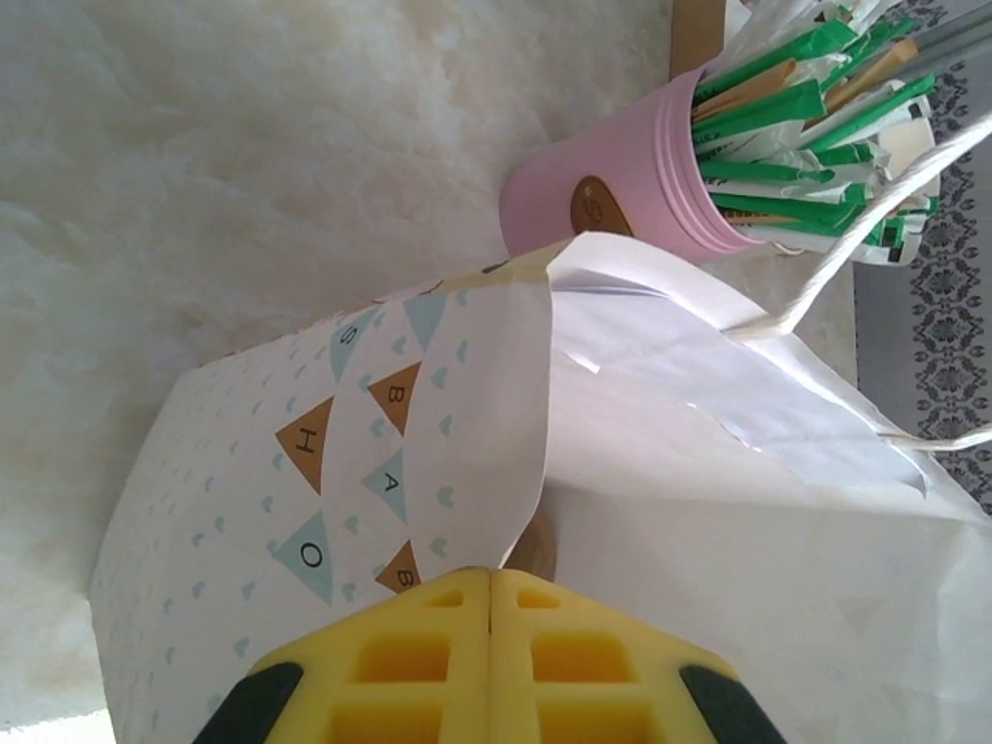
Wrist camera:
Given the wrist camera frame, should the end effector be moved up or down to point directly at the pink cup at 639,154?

up

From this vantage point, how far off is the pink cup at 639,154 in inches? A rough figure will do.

13

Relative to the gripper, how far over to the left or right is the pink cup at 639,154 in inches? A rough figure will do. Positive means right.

3

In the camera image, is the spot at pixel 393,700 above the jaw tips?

no

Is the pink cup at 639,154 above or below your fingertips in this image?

above

